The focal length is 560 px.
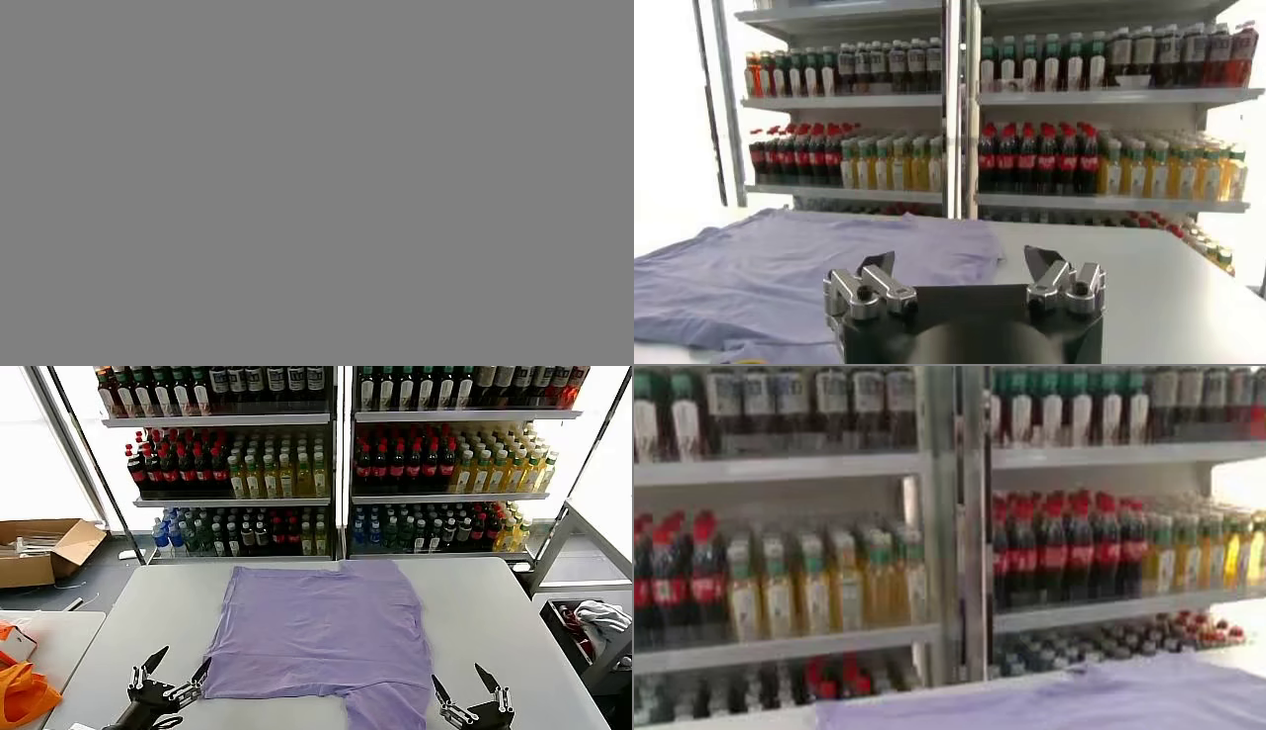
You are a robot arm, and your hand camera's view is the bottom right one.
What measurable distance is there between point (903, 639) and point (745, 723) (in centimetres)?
58.9

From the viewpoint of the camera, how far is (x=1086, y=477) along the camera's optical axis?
167.9cm

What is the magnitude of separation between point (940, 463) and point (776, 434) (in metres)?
0.331

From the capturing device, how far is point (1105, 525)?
1.321 meters

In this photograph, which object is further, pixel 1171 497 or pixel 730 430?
pixel 1171 497

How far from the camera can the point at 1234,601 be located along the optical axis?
1447mm

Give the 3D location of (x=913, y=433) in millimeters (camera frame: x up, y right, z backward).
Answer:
(236, -79, -1193)

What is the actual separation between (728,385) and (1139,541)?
37.45 inches

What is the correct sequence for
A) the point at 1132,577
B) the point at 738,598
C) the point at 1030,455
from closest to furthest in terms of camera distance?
1. the point at 738,598
2. the point at 1030,455
3. the point at 1132,577

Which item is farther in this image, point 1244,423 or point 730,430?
point 1244,423

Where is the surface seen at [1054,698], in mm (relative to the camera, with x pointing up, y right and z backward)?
(-178, 123, -659)

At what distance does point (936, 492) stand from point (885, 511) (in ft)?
1.128

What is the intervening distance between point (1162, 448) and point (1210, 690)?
2.533 ft

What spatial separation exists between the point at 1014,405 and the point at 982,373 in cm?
20.0

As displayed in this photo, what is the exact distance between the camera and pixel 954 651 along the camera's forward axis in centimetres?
116.7

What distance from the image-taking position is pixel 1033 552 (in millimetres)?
1267

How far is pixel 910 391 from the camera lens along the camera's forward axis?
1.176 meters

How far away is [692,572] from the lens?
1.043 m

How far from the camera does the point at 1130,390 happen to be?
4.415ft

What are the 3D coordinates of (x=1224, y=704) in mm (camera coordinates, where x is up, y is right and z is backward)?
(-178, 311, -645)

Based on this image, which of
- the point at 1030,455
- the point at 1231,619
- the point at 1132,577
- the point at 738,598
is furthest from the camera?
the point at 1231,619

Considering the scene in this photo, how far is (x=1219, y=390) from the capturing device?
1.405 m

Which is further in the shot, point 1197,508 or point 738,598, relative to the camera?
point 1197,508
